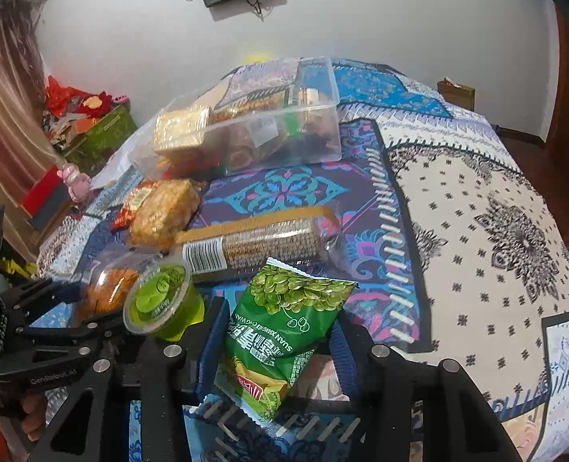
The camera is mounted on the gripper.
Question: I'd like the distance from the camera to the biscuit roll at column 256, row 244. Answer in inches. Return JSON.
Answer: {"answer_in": 6.0}

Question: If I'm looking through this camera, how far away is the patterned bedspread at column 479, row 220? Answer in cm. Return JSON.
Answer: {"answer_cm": 14.5}

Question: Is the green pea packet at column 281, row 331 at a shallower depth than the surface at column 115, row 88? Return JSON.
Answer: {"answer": true}

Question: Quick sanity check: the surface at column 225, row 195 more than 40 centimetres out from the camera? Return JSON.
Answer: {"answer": false}

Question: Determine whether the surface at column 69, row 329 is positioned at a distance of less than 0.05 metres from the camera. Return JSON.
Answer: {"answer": false}

